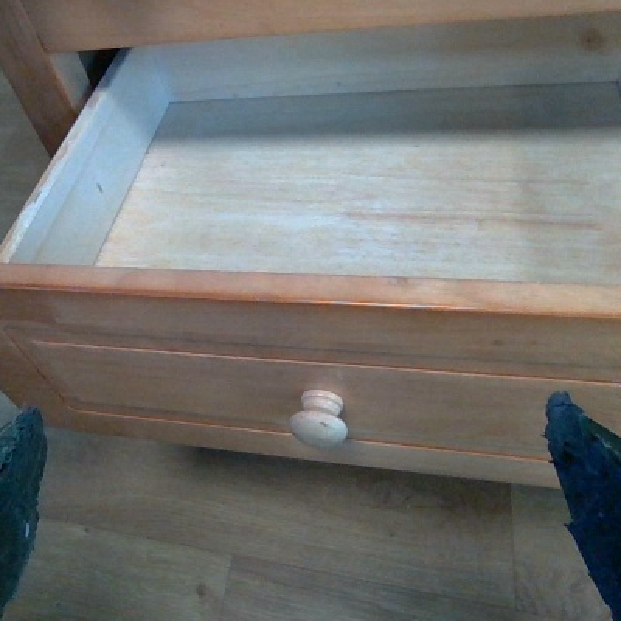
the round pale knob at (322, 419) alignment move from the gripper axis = 1.1 in to the right, 4.1 in down
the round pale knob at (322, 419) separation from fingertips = 6.3 in
